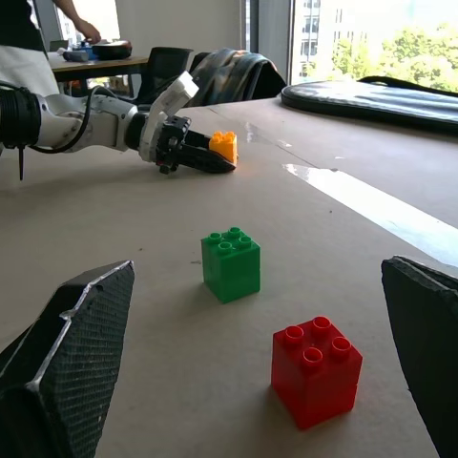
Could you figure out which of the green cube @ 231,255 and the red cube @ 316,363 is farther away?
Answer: The green cube
